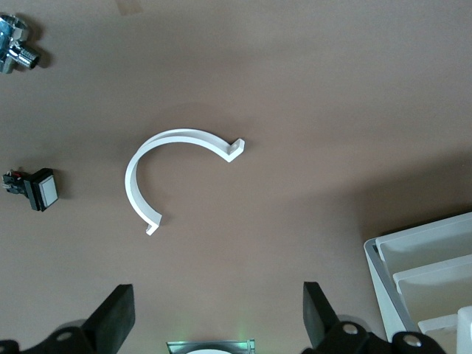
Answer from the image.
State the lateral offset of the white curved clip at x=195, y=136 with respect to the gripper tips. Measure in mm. left by 41
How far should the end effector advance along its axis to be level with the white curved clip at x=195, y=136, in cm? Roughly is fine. 19
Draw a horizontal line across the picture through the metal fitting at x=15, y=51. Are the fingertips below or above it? below
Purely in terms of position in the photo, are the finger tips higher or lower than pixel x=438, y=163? lower
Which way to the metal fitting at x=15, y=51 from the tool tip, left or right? left
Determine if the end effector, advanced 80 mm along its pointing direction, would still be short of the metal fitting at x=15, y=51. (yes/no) yes
